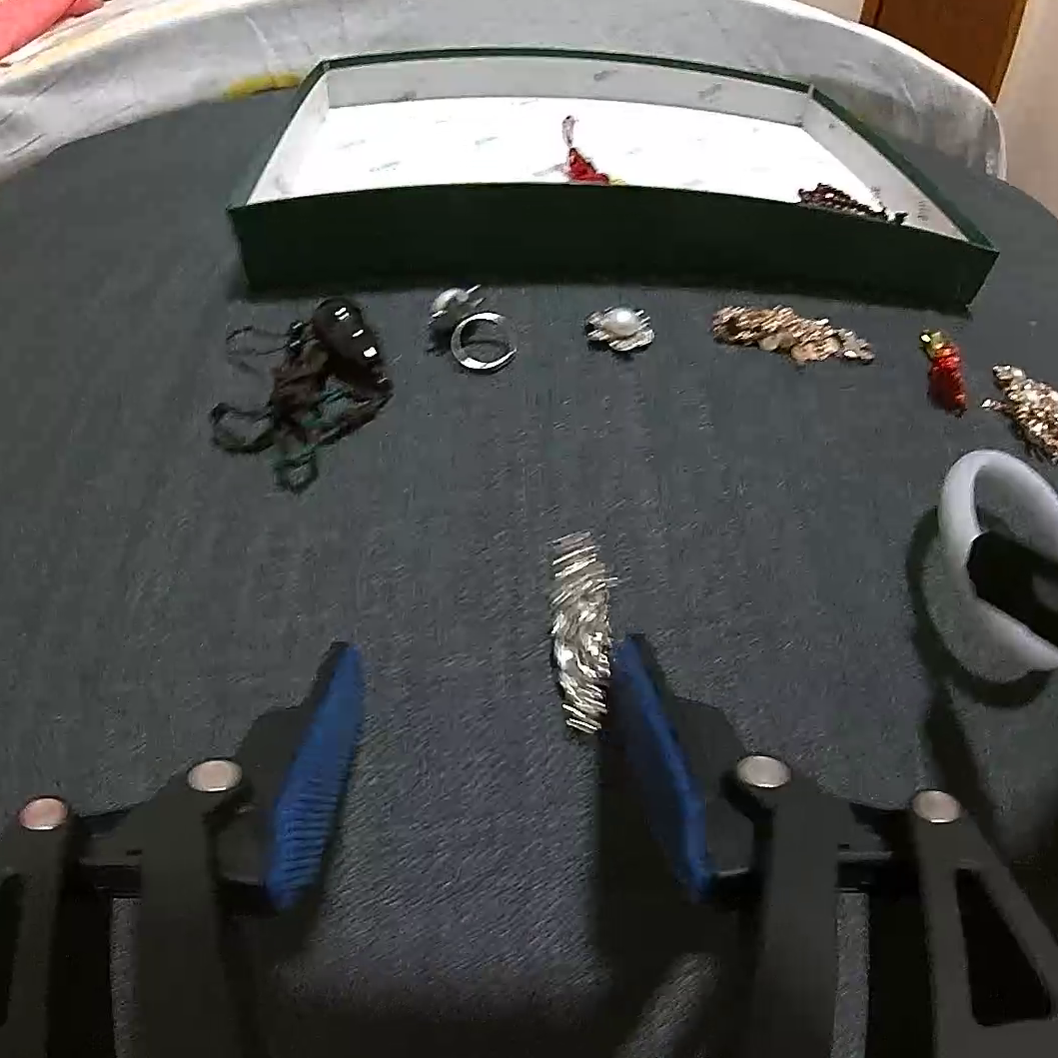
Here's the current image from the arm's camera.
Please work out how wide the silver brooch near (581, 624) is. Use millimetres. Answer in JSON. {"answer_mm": 14}
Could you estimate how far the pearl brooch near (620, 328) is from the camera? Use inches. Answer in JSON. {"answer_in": 7}
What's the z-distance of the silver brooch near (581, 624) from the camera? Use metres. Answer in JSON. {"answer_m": 0.13}
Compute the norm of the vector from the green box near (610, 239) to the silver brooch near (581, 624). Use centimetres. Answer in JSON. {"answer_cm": 14}
